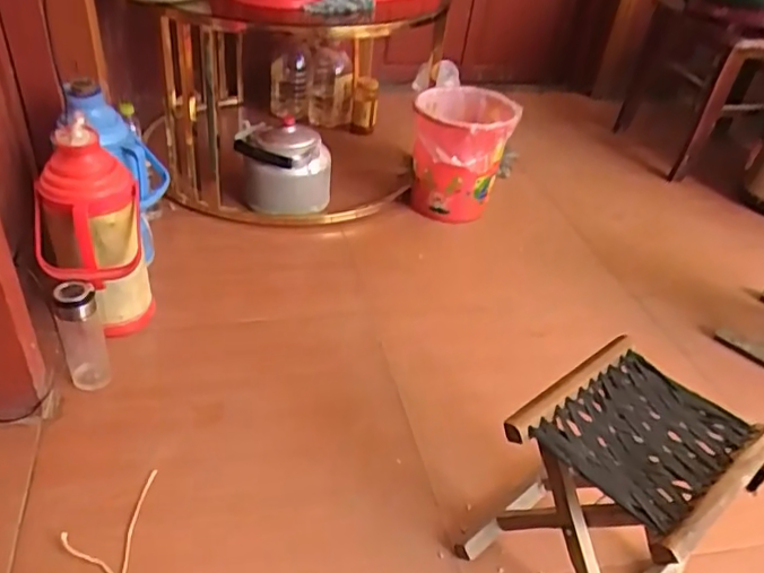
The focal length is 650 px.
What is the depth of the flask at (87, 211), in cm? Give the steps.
Edge pixels: (75, 113), (108, 337)
Physical size ~ 39.4 cm
Apparent size = sqrt((108 - 75)**2 + (337 - 113)**2) = 226 px
Distance = focal length * physical size / apparent size = 650 * 39.4 / 226 = 113.3 cm
